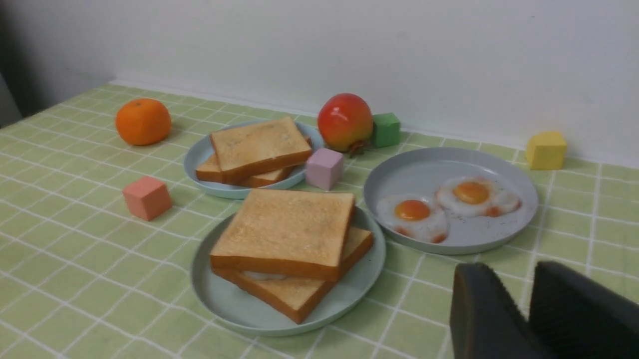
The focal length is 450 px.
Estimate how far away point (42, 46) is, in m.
1.03
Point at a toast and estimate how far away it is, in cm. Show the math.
Position in the image: (282, 238)
Endpoints: (229, 224), (345, 237)
Size in the image = √((345 - 229)² + (237 - 224)²) = 117 px
Physical size ≈ 11.6 cm
Depth = focal length × physical size / size in the image = 450 × 11.6 / 117 = 44.6 cm
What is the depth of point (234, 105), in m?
0.81
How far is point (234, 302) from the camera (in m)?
0.42
